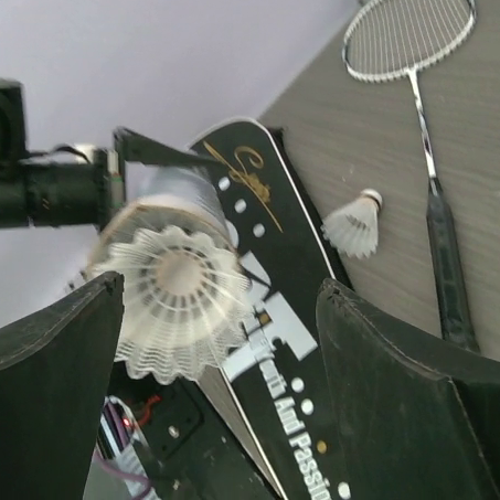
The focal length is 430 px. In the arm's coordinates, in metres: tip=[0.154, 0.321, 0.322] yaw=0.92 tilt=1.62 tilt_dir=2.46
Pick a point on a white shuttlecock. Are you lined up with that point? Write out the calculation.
White shuttlecock: pixel (350, 229)
Going straight down, the gripper lands at: (434, 482)
Offset right in the picture ≈ -0.005 m
Offset up in the picture ≈ 0.246 m
Picture right, in the arm's axes = (cos(yaw), sin(yaw)) = (cos(0.92), sin(0.92)) = (0.606, 0.796)
Picture up, in the arm's axes = (-sin(yaw), cos(yaw)) = (-0.796, 0.606)
Move = offset right · picture right + offset up · picture up = -0.005 · (0.606, 0.796) + 0.246 · (-0.796, 0.606) = (-0.199, 0.145) m
New position = tip + move = (0.154, 0.321) + (-0.199, 0.145) = (-0.045, 0.466) m
Distance to move = √((-0.199)² + 0.145²) = 0.246 m
Lined up (within 0.02 m)? 0.246 ≥ 0.02, so no
